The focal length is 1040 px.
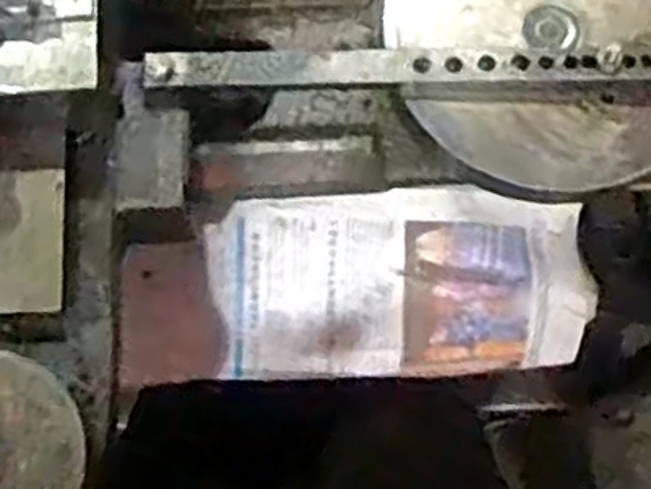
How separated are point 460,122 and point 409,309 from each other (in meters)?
0.153

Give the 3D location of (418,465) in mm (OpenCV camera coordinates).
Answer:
(62, 149, 707)

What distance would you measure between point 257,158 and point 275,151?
0.035ft

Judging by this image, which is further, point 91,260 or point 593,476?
point 593,476

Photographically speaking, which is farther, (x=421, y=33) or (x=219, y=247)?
(x=219, y=247)

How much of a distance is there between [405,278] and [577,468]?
79.3 centimetres

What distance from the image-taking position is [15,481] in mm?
484

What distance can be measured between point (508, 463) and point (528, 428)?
0.058m

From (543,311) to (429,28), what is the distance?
0.666ft

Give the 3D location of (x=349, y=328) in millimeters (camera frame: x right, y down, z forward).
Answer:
(16, 55, 677)

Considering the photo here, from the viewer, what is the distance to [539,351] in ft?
2.268

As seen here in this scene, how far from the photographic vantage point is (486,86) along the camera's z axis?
1.900ft

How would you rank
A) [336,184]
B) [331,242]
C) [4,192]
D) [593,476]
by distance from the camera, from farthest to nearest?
1. [593,476]
2. [331,242]
3. [336,184]
4. [4,192]

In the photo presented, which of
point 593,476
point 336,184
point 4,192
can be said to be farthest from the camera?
point 593,476

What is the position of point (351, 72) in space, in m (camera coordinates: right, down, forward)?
(0.014, -0.095, 0.574)

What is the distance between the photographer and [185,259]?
0.682 meters

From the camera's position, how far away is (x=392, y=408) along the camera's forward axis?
716 millimetres

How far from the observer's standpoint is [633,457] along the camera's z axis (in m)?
1.382

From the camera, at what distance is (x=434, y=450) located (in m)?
0.709

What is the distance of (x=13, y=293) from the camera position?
527mm

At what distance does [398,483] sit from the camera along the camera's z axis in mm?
703

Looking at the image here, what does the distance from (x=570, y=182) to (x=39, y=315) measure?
11.48 inches

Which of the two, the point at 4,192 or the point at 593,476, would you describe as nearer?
the point at 4,192
